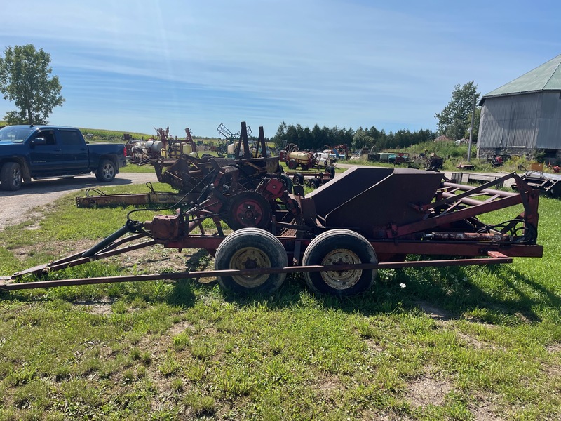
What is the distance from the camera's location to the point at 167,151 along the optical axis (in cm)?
1619

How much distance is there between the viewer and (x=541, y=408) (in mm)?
2645

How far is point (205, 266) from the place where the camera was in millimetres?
5469

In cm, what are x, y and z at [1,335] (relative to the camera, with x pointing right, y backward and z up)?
(-260, -336, -116)

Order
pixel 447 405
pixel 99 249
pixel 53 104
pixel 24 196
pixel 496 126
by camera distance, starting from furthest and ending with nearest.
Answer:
pixel 53 104, pixel 496 126, pixel 24 196, pixel 99 249, pixel 447 405

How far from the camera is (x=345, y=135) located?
173 ft

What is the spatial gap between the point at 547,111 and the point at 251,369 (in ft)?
120

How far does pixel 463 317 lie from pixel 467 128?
80814mm

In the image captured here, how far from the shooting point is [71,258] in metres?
4.75

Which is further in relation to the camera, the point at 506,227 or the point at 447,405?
the point at 506,227

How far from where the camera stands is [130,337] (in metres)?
3.38

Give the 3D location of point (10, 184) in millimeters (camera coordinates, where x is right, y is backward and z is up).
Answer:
(-8763, -11758, 855)

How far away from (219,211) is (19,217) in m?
5.70

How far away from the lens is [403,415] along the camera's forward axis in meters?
2.55

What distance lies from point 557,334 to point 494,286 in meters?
1.18

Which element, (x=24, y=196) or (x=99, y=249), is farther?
(x=24, y=196)

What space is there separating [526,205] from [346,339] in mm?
3122

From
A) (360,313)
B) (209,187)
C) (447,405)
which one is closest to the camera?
(447,405)

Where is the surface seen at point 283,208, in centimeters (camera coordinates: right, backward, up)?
(6, -700, 5)

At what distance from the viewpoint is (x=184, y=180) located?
10.1 metres

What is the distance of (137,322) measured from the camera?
3.69 metres

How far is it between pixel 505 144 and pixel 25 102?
53.3 metres

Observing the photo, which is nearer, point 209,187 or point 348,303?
point 348,303
